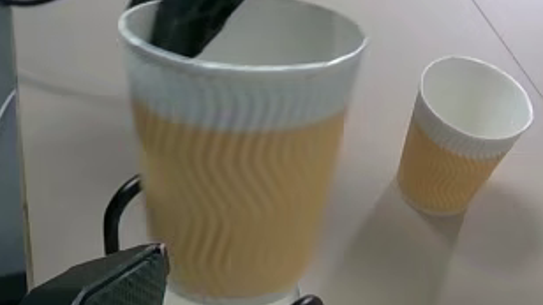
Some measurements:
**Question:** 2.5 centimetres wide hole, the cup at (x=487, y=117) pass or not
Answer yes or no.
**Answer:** No

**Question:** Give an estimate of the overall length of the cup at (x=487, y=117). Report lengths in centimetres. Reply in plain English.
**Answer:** At full length, the cup at (x=487, y=117) measures close to 10.0 centimetres.

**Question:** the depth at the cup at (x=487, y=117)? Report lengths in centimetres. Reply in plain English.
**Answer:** The cup at (x=487, y=117) appears at a camera distance of 44.9 centimetres.

